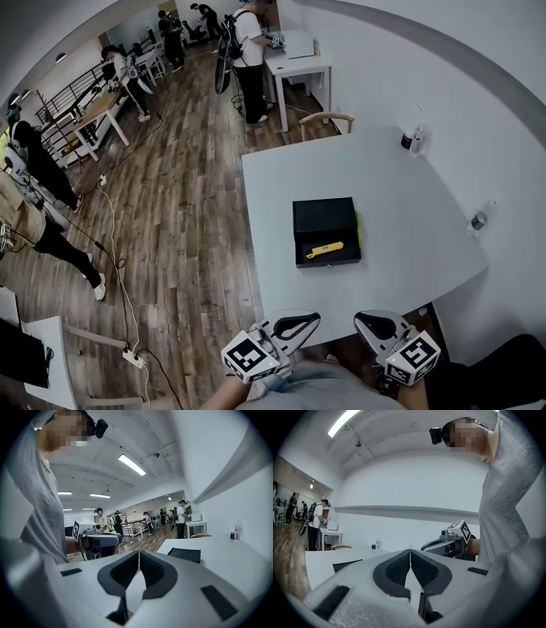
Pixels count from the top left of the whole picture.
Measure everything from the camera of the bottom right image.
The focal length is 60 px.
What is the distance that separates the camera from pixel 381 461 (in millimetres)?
1297

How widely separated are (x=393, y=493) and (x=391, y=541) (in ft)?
2.487

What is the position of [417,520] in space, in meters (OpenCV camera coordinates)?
(0.116, 0.027, 0.964)

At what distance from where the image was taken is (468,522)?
79.6 centimetres

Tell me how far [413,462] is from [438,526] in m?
1.322

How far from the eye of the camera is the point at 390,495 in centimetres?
96.7

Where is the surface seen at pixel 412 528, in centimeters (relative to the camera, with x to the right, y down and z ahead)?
(4.5, 15.5, 95.4)

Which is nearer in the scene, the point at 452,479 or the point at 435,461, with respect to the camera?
the point at 452,479

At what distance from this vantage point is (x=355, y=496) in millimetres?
1193

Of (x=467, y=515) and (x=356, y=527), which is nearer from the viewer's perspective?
(x=467, y=515)

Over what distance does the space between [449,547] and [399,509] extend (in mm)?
956

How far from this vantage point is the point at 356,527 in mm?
1195

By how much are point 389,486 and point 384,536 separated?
852 millimetres

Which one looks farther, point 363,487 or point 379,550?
point 363,487

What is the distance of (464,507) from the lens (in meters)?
0.724

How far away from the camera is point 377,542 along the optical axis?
0.954m

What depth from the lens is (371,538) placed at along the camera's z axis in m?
1.073
